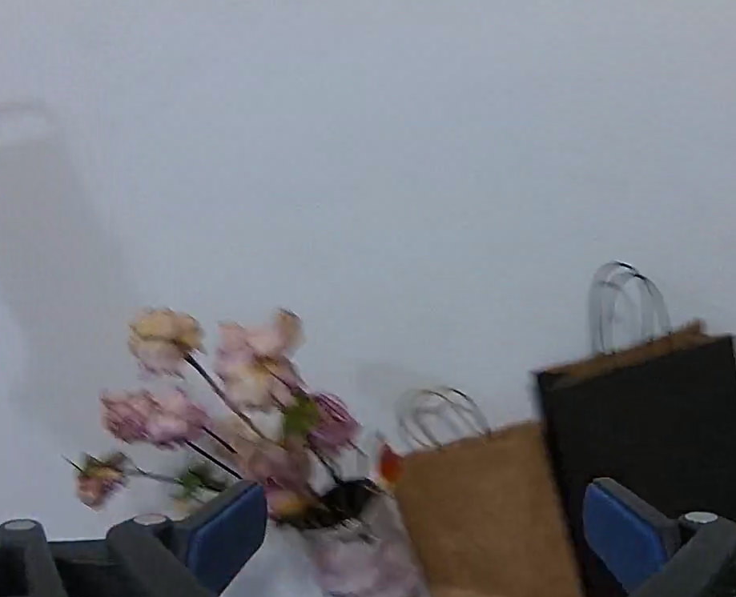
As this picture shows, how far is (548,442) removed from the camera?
0.694 meters

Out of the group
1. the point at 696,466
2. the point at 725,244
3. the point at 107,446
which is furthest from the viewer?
the point at 107,446

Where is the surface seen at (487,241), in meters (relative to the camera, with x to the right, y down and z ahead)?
(0.146, -0.071, 0.725)

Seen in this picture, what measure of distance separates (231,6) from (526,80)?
0.385 meters

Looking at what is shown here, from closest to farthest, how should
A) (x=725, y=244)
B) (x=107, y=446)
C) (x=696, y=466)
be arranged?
1. (x=696, y=466)
2. (x=725, y=244)
3. (x=107, y=446)

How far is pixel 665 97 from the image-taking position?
66.9cm

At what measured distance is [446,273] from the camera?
73.7 cm

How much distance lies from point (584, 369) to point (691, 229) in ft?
0.785

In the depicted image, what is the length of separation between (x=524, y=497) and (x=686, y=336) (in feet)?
0.964

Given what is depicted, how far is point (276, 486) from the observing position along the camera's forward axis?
1.902 ft

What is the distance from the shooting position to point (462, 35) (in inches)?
26.76

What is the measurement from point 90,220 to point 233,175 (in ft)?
0.722

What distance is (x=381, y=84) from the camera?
70.0 centimetres

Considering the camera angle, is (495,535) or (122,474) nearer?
(122,474)

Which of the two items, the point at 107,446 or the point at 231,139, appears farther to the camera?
the point at 107,446

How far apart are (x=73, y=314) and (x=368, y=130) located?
19.07 inches

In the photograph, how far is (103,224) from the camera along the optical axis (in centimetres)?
76.1

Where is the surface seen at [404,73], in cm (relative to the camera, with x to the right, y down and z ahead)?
(4.0, -27.5, 69.5)

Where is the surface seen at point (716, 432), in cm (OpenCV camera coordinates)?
(42.5, 16.0, 63.1)

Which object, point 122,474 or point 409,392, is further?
point 409,392

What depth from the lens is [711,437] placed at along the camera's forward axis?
63.3 centimetres

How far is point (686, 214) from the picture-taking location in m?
0.695

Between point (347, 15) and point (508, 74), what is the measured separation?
0.211m
